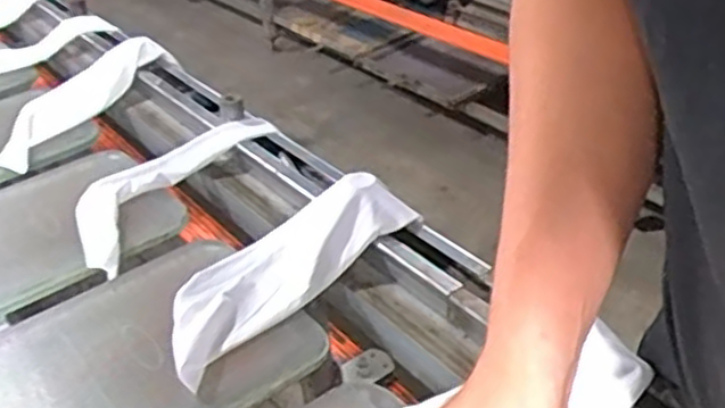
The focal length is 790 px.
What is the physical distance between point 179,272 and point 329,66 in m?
2.31

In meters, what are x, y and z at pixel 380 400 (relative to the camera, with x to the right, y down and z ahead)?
(0.012, 0.134, 0.541)

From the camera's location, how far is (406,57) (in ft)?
8.73

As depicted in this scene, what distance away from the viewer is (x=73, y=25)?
113.0 cm

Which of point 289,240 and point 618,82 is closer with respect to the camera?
point 618,82

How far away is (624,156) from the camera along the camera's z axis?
1.310ft

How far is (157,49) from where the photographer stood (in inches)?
39.72

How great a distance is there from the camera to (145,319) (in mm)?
631

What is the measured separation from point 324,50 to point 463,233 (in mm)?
1057

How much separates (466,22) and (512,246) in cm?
247.5

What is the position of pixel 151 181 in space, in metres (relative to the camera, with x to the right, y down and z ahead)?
(-0.212, -0.023, 0.796)

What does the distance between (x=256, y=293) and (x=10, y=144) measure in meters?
0.42

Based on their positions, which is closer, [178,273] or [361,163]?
[178,273]

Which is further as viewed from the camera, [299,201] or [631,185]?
[299,201]

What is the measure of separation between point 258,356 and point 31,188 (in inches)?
14.92

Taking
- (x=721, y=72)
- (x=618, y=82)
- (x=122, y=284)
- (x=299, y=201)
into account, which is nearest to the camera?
(x=721, y=72)

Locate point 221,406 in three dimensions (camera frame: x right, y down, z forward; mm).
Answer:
(-98, 140, 547)

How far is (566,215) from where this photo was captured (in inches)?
15.59

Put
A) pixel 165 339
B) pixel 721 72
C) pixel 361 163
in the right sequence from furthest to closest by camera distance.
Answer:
1. pixel 361 163
2. pixel 165 339
3. pixel 721 72

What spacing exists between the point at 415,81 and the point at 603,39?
85.68 inches

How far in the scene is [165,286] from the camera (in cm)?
66.3

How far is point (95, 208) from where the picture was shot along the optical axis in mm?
764

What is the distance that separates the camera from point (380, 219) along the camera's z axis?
65.6 cm
